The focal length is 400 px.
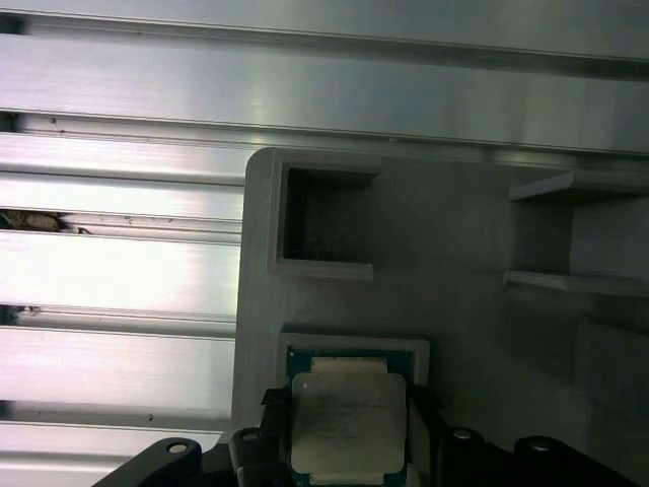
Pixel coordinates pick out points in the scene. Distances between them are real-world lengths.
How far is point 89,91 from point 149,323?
3.88 inches

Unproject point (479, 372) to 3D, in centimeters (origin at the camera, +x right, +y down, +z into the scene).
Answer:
(6.4, 5.1, 16.4)

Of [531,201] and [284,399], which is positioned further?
[531,201]

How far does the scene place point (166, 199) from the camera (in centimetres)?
16.6

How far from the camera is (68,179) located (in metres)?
0.17

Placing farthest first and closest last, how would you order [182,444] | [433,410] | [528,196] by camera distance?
[528,196]
[433,410]
[182,444]

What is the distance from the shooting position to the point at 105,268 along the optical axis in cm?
16.6

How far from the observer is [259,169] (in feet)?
0.53

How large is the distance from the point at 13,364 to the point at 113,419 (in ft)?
0.15

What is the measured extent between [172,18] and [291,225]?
0.10 m

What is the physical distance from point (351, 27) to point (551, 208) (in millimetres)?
111

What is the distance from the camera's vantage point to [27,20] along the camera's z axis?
0.16m

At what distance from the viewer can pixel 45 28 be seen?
0.16m

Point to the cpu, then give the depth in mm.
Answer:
(347, 411), 145 mm

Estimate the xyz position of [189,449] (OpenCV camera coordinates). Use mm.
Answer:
(-33, 49, 97)

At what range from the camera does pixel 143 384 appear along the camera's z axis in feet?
0.55

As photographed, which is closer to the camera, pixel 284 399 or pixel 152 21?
pixel 284 399

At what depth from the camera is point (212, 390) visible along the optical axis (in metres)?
0.17
